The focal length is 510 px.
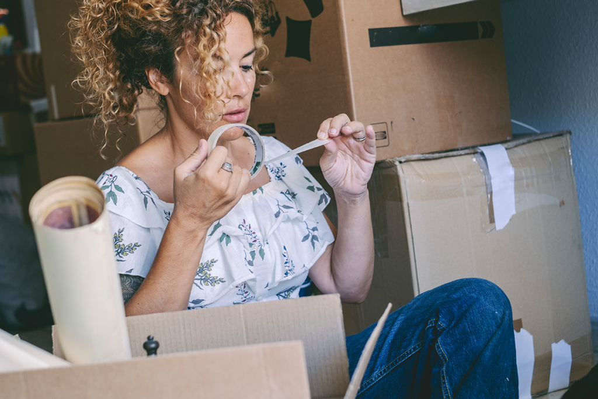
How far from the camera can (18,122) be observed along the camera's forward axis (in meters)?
2.20

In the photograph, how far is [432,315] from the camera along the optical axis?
0.73m

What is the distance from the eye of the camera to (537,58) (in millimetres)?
1367

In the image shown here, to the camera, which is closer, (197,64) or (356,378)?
(356,378)

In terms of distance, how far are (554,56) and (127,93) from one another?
1071mm

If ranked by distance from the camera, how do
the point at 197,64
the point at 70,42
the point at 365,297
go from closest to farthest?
the point at 197,64
the point at 365,297
the point at 70,42

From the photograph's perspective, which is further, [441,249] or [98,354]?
[441,249]

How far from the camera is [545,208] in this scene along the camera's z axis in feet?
3.70

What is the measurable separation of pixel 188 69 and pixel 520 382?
94cm

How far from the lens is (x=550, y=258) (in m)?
1.14

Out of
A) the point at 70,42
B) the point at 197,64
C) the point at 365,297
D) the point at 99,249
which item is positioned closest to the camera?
the point at 99,249

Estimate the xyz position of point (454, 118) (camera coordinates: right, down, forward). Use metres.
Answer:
(0.34, -0.17, 1.10)

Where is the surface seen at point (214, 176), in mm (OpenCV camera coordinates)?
(-110, -30, 665)

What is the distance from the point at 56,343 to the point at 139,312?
213 mm

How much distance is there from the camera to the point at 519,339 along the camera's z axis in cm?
109

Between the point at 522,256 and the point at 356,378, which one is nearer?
the point at 356,378

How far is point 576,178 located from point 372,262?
2.37 ft

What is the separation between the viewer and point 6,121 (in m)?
2.14

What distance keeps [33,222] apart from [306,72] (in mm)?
753

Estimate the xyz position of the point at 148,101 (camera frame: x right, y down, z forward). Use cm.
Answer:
(-37, -24, 125)

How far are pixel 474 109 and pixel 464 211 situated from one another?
24cm

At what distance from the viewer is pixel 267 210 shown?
94 cm

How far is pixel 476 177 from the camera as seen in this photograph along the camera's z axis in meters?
1.04
